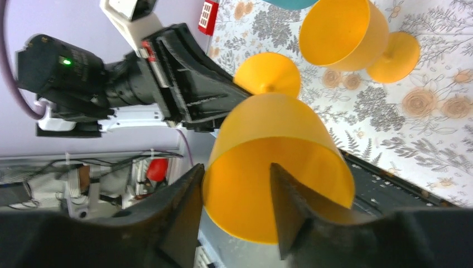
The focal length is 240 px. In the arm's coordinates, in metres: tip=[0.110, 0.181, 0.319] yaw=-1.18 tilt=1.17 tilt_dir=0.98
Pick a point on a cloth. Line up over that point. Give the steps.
Cloth: at (399, 123)
Going straight down, the gripper lands at: (417, 147)
Gap right in the picture: about -0.022 m
Gap up in the picture: about 0.036 m
Picture right, in the arm's axes = (cos(yaw), sin(yaw)) = (cos(-1.18), sin(-1.18)) = (0.381, -0.925)
Picture up, in the arm's axes = (-sin(yaw), cos(yaw)) = (0.925, 0.381)
Move = gap right * picture right + gap up * picture up = -0.022 * (0.381, -0.925) + 0.036 * (0.925, 0.381) = (0.025, 0.034) m
Target = tip + move = (0.110, 0.181) + (0.025, 0.034) = (0.135, 0.215) m
Length of the move = sqrt(0.025^2 + 0.034^2) = 0.042 m
Already lined up (within 0.02 m)? 0.042 >= 0.02, so no
